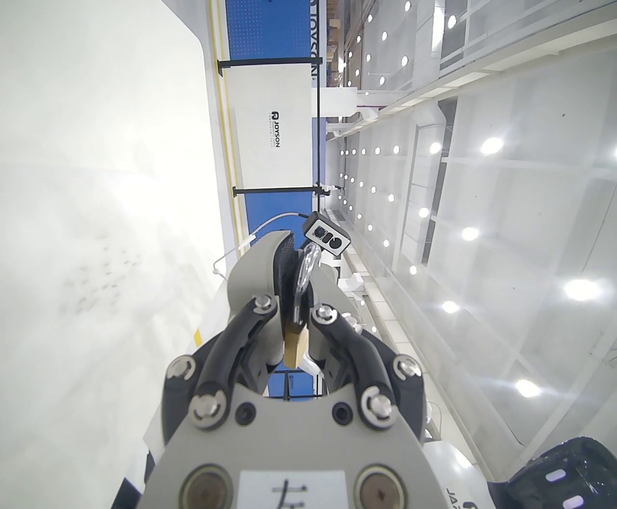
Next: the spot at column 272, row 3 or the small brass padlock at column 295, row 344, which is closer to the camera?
The small brass padlock at column 295, row 344.

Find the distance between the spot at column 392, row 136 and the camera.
Approximately 22.4 feet.

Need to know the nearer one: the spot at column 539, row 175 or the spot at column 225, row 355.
I'd say the spot at column 225, row 355.

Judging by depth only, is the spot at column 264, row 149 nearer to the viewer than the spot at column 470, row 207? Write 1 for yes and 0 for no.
1

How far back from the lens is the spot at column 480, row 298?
Somewhere near 15.2 feet.

